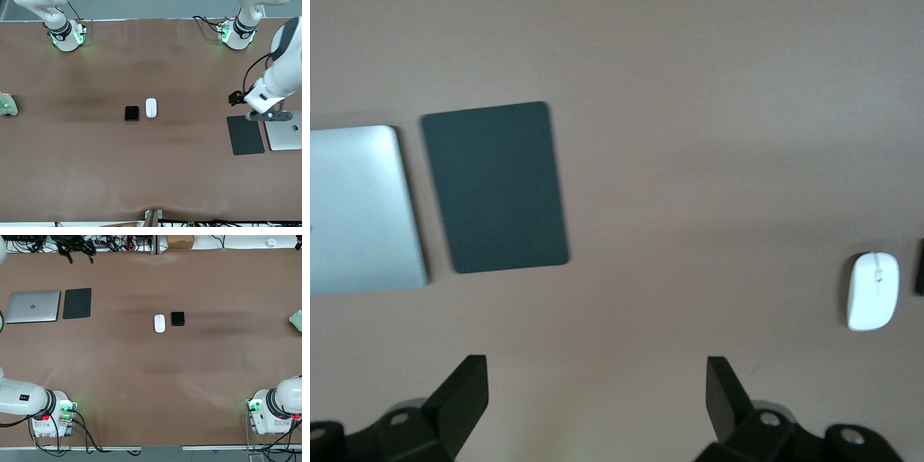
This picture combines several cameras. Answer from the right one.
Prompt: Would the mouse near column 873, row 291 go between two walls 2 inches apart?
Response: No

